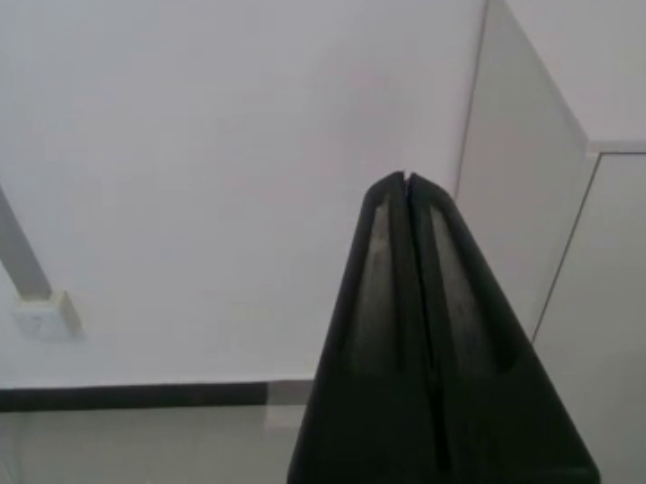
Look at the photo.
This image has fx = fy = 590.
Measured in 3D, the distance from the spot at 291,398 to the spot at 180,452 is 19.4 cm.
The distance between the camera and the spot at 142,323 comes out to 85.9 cm.
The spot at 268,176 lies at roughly 67.9 cm from the camera.
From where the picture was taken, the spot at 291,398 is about 99.6 cm away.
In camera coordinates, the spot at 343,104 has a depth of 61.5 cm.
